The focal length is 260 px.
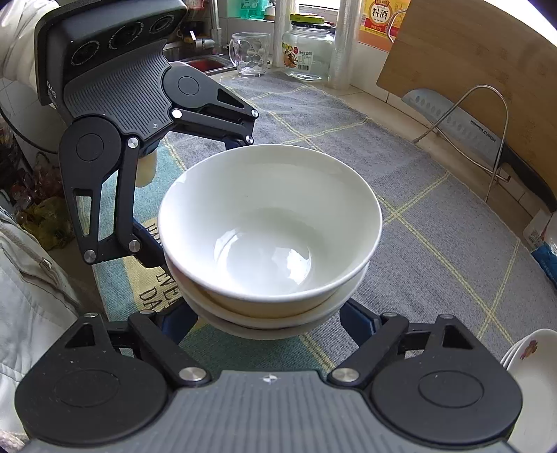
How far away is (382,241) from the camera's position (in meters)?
0.227

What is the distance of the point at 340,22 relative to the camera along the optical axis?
349mm

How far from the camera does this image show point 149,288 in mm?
189

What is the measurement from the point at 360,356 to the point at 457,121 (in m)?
0.387

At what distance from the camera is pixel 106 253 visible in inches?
5.01

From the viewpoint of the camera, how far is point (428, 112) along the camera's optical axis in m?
0.310

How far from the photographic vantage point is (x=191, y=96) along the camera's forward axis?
0.533ft

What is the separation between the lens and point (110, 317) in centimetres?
17.1

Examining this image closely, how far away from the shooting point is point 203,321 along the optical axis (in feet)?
0.587

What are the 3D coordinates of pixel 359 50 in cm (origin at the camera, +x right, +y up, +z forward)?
(18.7, 39.4, 41.2)

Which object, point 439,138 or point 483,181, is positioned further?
point 439,138

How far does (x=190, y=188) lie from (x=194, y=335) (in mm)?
105

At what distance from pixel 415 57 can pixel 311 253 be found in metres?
0.389

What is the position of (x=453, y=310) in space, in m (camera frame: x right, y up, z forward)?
(0.165, -0.064, 0.184)

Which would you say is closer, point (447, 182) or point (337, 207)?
point (337, 207)

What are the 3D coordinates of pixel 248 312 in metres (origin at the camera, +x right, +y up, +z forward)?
(-0.008, -0.026, 0.091)

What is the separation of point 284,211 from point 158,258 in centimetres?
8.3

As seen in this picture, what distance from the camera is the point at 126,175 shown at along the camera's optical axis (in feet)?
0.438

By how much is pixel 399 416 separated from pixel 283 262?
10.8cm

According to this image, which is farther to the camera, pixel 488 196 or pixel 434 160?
pixel 434 160

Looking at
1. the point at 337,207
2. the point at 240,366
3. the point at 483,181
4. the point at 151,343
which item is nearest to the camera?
the point at 151,343

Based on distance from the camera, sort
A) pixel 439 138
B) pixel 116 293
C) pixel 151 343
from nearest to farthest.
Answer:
1. pixel 151 343
2. pixel 116 293
3. pixel 439 138

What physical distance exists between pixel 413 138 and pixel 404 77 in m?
0.104
